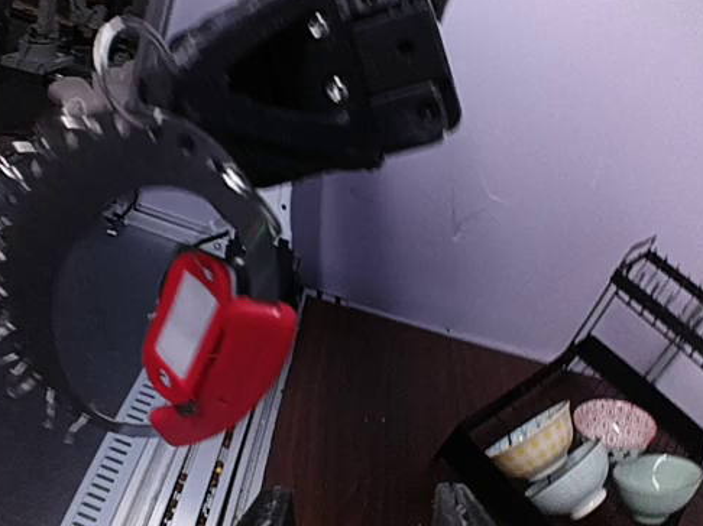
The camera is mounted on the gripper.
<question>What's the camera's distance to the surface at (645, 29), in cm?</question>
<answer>54.3 centimetres.</answer>
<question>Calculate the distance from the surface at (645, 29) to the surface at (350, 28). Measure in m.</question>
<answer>Approximately 0.619 metres.</answer>
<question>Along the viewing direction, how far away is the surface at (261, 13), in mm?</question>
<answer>The surface at (261, 13) sits about 116 millimetres away.</answer>
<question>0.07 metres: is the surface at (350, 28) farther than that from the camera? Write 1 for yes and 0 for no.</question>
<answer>1</answer>
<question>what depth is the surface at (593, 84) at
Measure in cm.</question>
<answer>Around 59.4 centimetres.</answer>
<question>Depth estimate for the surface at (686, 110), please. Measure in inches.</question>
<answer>It's 23.4 inches away.</answer>
